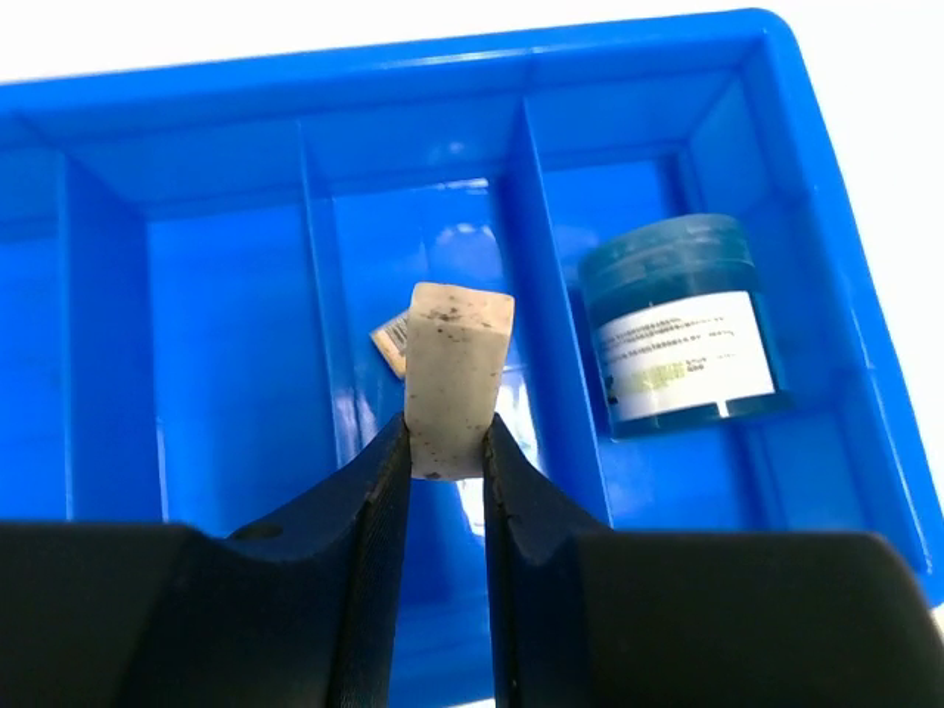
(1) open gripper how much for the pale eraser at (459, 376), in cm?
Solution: 2.0 cm.
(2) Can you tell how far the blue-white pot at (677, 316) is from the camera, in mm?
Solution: 193 mm.
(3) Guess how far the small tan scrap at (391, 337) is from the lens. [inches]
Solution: 9.0 in.
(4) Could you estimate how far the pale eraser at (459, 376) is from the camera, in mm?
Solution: 118 mm.
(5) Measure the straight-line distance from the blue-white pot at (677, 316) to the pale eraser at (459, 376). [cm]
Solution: 10.5 cm.
